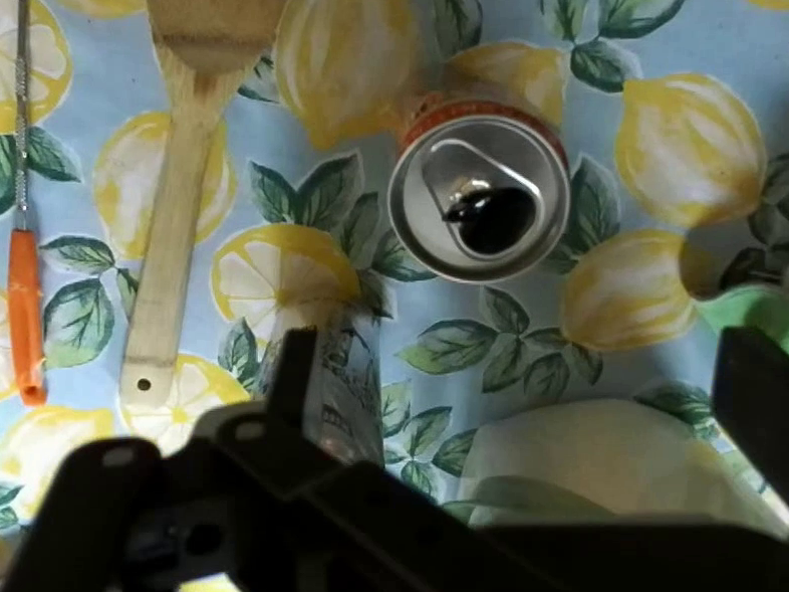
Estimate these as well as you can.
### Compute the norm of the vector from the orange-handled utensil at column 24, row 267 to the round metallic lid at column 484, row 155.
Approx. 26.6 centimeters.

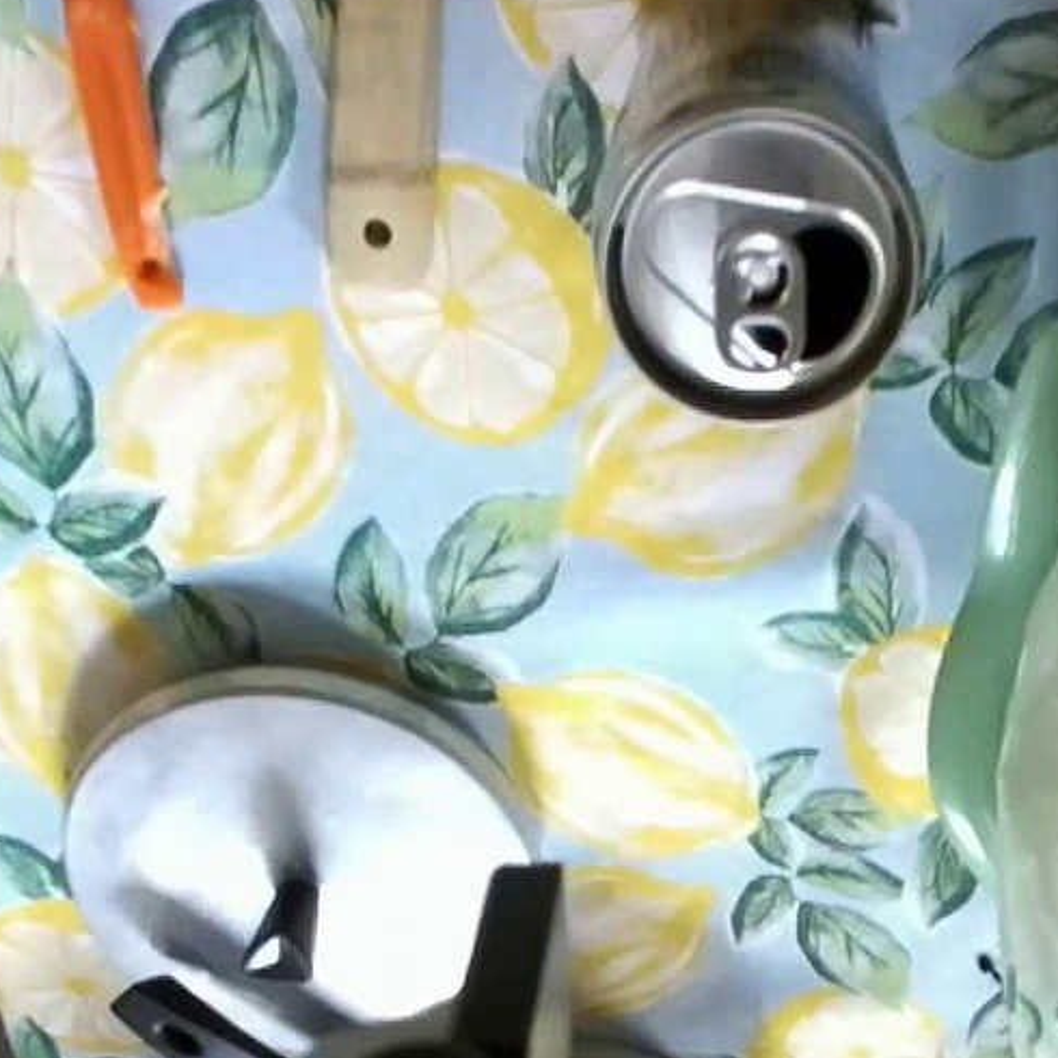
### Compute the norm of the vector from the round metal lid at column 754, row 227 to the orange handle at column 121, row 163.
Approx. 21.4 centimeters.

